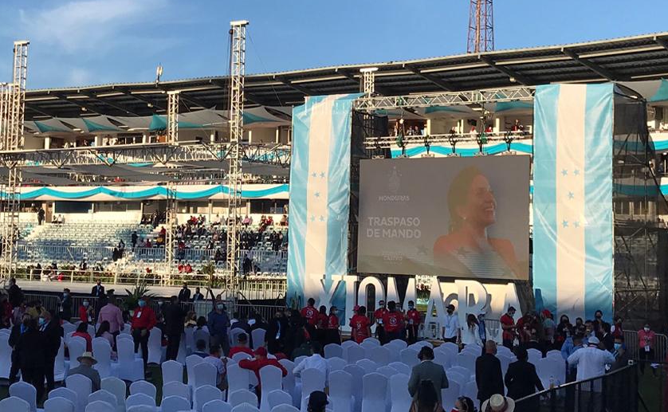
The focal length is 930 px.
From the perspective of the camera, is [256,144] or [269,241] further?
[269,241]

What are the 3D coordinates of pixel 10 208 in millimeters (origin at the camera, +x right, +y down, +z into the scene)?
(-12837, 95, 36925)

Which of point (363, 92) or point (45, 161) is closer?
point (363, 92)

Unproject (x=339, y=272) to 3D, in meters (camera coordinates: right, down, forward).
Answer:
(0.14, 1.87, 26.05)

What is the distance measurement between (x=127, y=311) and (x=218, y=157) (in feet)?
27.4

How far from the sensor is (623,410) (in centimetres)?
1156

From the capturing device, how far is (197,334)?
15042 mm

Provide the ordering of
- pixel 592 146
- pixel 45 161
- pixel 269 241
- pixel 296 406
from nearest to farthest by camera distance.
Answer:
1. pixel 296 406
2. pixel 592 146
3. pixel 45 161
4. pixel 269 241

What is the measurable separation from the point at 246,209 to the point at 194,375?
134ft

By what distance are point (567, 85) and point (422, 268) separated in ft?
19.5

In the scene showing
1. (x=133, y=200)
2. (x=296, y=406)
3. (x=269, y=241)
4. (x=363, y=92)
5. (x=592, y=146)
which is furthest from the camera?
(x=133, y=200)

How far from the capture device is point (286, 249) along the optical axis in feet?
141

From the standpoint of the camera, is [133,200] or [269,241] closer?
[269,241]

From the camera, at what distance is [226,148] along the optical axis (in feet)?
101

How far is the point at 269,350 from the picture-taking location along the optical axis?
15636 millimetres

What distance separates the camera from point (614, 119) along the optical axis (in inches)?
891

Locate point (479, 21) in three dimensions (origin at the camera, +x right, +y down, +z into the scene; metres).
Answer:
(10.31, -13.10, 66.13)

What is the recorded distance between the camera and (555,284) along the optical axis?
23096 millimetres

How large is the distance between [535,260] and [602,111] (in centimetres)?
401

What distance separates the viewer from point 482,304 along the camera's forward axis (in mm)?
22845

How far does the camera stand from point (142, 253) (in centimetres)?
4492

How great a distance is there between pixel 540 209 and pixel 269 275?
1852 centimetres

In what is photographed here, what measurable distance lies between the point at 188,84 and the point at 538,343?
33195 millimetres
